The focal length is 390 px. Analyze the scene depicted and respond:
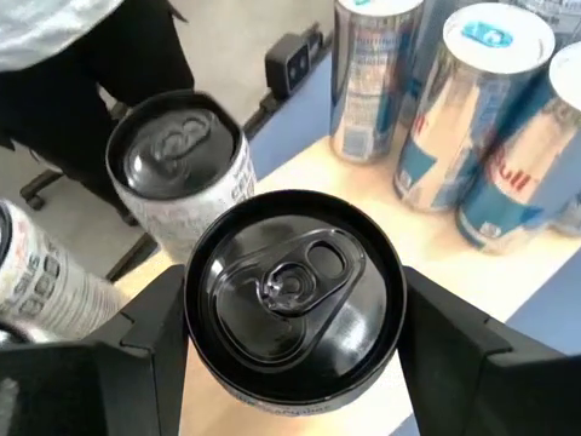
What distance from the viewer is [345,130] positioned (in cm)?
30.1

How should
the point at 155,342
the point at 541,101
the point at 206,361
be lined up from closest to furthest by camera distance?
the point at 155,342 < the point at 206,361 < the point at 541,101

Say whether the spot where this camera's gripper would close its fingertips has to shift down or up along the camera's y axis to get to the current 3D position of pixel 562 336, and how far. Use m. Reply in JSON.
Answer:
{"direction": "down", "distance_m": 0.067}

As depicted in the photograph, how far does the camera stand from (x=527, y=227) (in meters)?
0.254

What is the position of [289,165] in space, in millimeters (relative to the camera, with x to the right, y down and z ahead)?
(-1, -44, 327)

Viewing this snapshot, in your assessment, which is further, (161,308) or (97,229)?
(97,229)

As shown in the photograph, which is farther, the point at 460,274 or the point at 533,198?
the point at 460,274

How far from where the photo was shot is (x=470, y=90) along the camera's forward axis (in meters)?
0.206

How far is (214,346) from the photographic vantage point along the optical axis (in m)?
0.089

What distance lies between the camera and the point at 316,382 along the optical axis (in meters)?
0.086

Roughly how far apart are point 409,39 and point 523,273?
175 millimetres

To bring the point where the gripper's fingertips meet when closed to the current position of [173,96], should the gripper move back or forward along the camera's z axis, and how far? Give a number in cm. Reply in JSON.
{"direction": "forward", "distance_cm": 4.6}

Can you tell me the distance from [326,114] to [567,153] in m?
0.243

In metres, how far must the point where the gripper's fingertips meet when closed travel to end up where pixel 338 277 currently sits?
0.021

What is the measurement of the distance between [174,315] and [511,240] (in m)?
0.257

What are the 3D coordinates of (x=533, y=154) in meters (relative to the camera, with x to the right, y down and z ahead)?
(0.125, -0.033, 0.210)

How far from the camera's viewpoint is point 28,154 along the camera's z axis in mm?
1371

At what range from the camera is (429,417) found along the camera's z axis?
8.2cm

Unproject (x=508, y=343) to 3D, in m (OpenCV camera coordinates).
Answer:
(0.037, 0.021, 0.068)

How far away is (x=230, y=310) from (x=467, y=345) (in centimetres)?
5.0

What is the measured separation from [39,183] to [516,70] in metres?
1.400

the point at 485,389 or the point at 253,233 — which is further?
the point at 253,233

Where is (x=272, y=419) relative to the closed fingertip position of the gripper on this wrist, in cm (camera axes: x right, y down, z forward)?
(-1.2, 10.2, 12.2)

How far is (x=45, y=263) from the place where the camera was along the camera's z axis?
0.148m

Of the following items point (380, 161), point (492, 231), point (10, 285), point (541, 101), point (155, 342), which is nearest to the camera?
point (155, 342)

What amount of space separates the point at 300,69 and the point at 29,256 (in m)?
0.343

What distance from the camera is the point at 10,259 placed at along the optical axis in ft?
0.429
